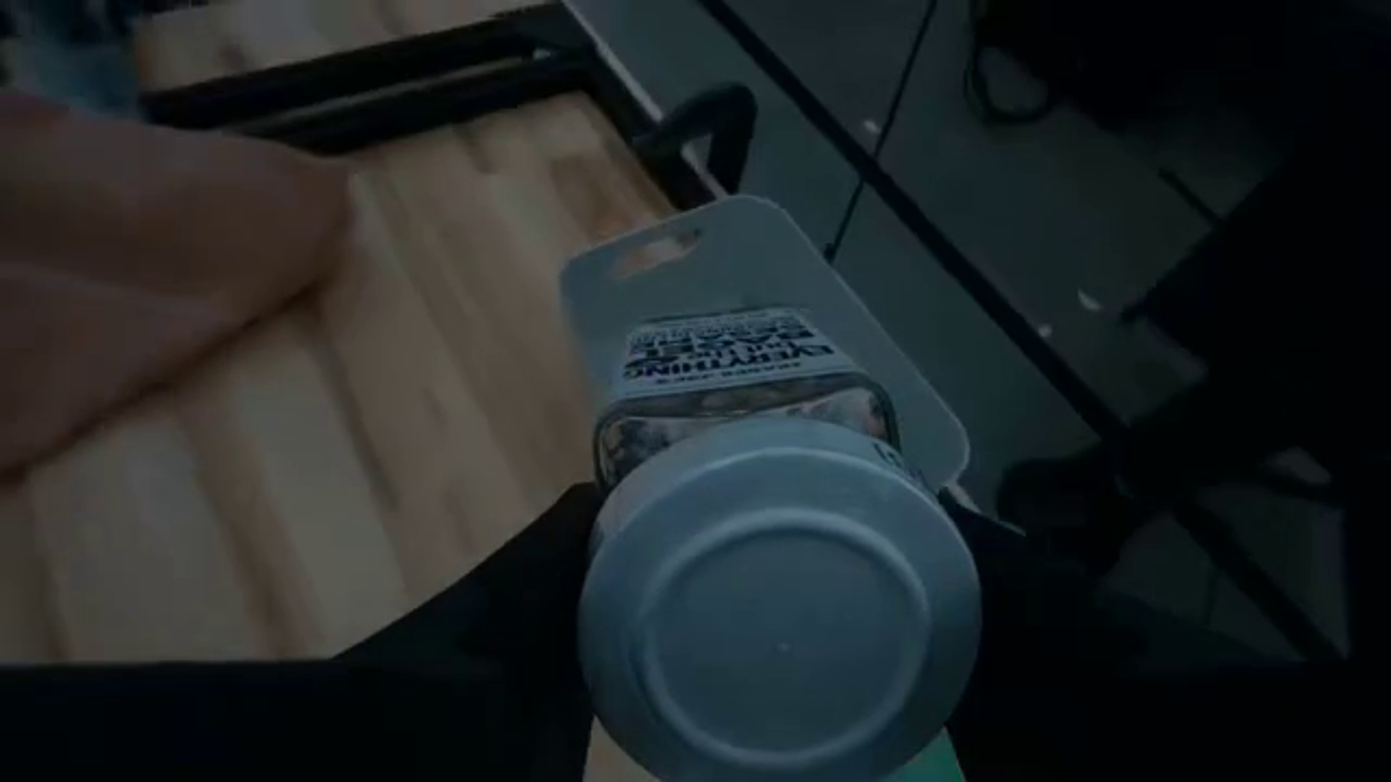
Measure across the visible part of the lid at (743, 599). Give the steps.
Actual size ≈ 4.2 cm
Edges: (581, 599), (976, 599)
Size in pixels = 976 - 581 = 395 px
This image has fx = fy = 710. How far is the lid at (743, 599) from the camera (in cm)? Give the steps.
Depth = focal length · actual size / size in pixels = 710 · 4.2 / 395 = 7.5 cm
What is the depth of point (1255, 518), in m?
1.442
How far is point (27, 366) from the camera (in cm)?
34.3
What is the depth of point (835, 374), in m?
0.104
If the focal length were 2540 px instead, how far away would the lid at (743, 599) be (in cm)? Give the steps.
Depth = focal length · actual size / size in pixels = 2540 · 4.2 / 395 = 27.0 cm
